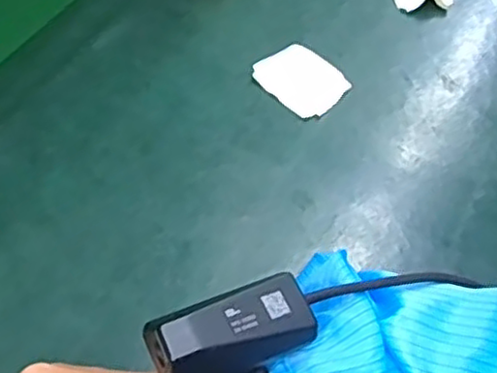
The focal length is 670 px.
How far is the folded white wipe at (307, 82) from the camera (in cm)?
49.9
